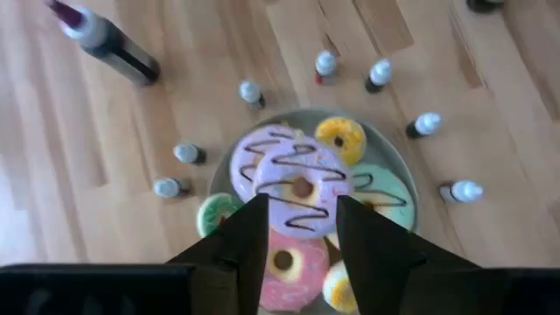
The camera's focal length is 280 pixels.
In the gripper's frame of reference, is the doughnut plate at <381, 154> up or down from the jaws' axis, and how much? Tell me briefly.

Move the gripper 2.9 centimeters down.

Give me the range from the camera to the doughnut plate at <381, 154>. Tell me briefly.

I'd estimate 26.2 centimeters.

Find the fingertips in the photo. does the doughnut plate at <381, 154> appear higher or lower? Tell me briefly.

The doughnut plate at <381, 154> is higher in the photo.

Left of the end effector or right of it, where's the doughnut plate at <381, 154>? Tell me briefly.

For the doughnut plate at <381, 154>, it's right.

